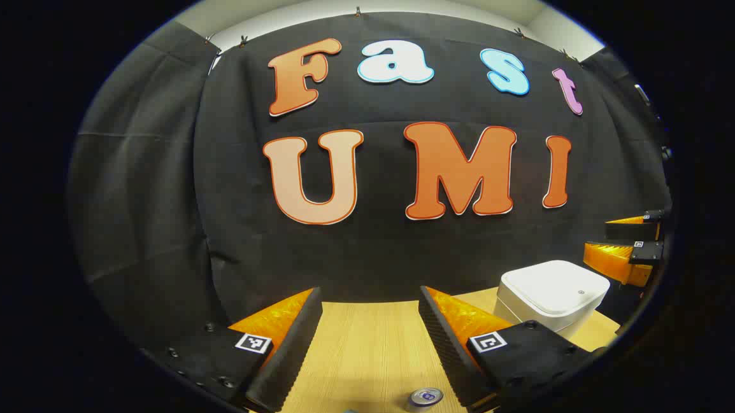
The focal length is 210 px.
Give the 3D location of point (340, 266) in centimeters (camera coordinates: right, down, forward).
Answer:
(-7.8, 19.8, 56.0)

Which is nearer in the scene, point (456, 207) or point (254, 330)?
point (254, 330)

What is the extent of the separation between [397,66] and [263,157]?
476mm

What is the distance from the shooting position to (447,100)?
44.1cm

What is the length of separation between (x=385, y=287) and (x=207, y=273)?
579mm

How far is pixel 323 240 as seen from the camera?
1.778 ft

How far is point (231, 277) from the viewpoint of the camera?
0.52 meters

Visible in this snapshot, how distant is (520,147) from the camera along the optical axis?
45.1 cm

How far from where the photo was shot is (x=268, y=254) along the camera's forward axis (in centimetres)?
55.1

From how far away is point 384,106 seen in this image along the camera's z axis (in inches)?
17.83

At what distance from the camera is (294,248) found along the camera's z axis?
549 millimetres

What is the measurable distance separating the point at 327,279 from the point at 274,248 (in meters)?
0.19

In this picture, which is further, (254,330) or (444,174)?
(444,174)

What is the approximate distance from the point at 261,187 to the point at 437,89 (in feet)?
1.90

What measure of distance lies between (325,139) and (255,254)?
1.441ft

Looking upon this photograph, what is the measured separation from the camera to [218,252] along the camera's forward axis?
1.662 feet

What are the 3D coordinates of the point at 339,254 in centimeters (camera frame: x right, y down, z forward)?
(-7.9, 15.4, 55.1)

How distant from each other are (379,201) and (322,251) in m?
0.23

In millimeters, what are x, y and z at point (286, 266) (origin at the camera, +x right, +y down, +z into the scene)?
(-246, 207, 560)

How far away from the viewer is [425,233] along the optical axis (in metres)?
0.53
